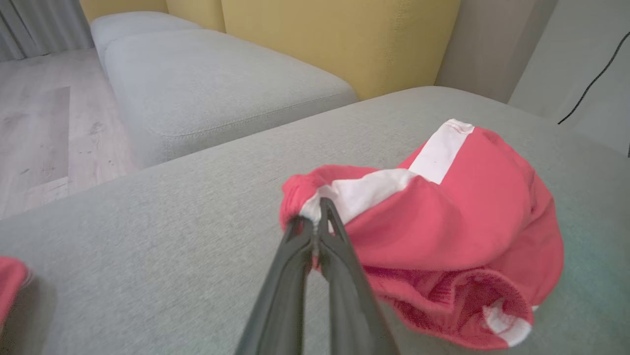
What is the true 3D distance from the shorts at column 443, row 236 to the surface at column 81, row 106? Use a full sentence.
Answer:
Taking depth into account, the shorts at column 443, row 236 and the surface at column 81, row 106 are 74.2 inches apart.
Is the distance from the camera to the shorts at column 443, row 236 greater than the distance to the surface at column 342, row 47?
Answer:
No
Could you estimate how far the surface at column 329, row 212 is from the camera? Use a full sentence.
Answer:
The surface at column 329, row 212 has a depth from the camera of 3.7 inches.
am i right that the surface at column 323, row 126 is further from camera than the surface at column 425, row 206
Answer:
Yes
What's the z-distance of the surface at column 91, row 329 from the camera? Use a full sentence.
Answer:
The distance between the lens and the surface at column 91, row 329 is 6.2 inches.
